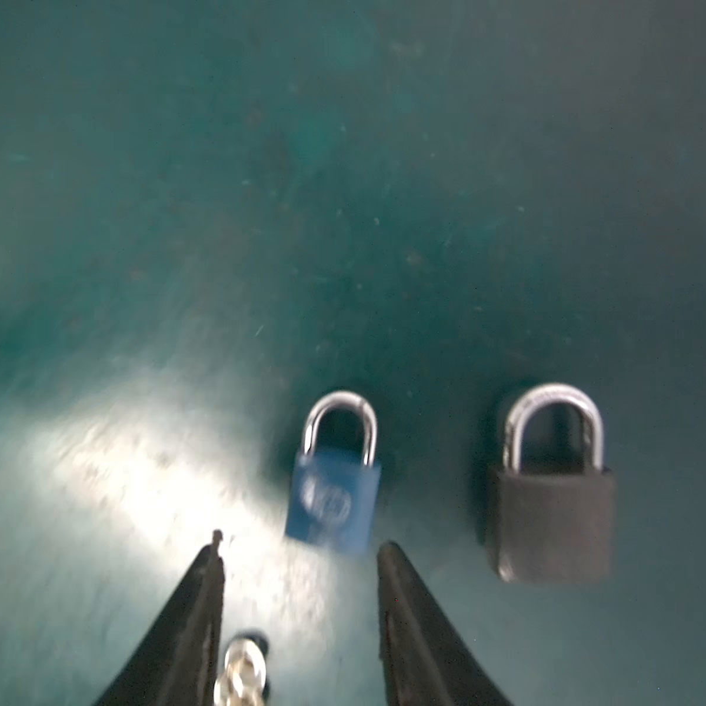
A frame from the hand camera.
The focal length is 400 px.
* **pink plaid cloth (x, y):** not in the image
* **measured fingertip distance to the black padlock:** 2.8 inches
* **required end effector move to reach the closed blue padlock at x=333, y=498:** right by 0.4 inches, then up by 0.0 inches, then forward by 0.8 inches
